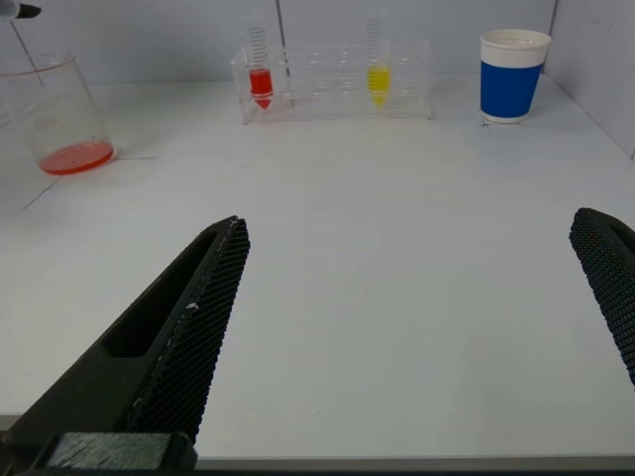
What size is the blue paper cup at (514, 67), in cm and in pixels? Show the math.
Actual size ≈ 11.2 cm
Endpoints: (514, 122), (515, 29)
Size in pixels = √((515 − 514)² + (122 − 29)²) = 93 px
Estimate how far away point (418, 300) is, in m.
0.297
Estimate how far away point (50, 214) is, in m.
0.395
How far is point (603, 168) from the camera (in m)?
0.435
